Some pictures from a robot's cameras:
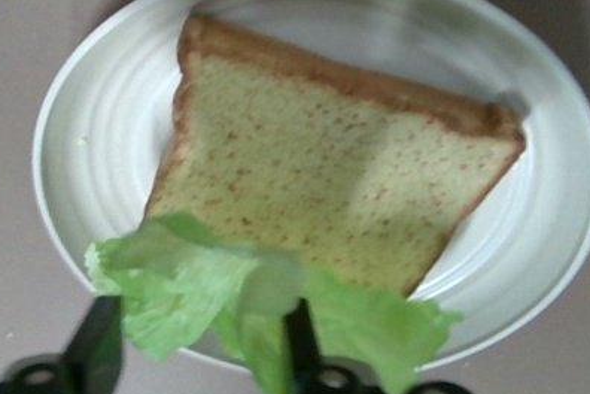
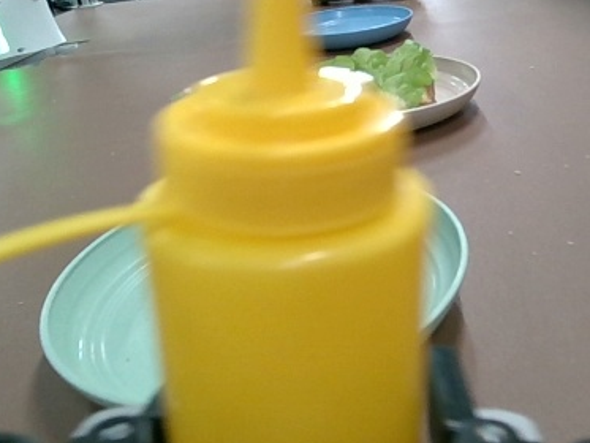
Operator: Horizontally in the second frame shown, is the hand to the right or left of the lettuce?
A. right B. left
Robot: B. left
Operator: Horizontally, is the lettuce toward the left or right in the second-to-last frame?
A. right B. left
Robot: B. left
